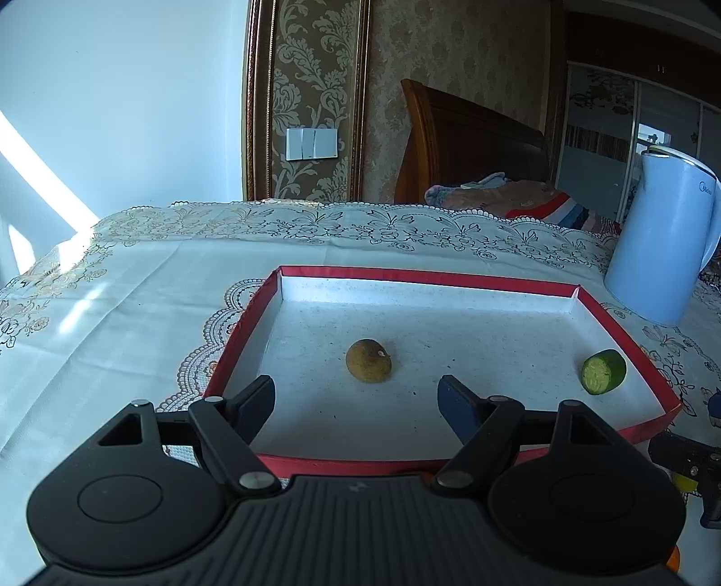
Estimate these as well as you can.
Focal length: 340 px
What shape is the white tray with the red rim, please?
Roughly rectangular
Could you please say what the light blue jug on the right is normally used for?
It is normally used for holding and pouring drinks or other liquids.
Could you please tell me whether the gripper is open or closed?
The gripper is open, with its two fingers apart.
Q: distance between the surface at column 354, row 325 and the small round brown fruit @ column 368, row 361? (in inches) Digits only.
2.7
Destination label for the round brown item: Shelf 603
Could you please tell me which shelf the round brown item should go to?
The round brown item should go to Shelf 603.
